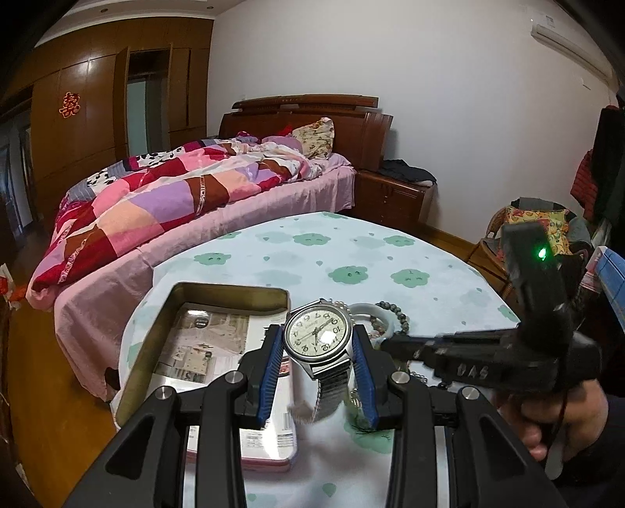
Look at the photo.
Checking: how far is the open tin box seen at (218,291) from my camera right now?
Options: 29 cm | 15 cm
29 cm
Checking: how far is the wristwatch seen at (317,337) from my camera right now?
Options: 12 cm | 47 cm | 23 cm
12 cm
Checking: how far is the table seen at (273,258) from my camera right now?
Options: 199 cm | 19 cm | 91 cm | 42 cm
42 cm
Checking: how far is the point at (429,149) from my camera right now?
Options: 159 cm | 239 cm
159 cm
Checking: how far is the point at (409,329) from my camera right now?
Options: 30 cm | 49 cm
30 cm
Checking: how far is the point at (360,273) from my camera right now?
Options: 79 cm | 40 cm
40 cm
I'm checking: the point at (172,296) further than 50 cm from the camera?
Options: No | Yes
No
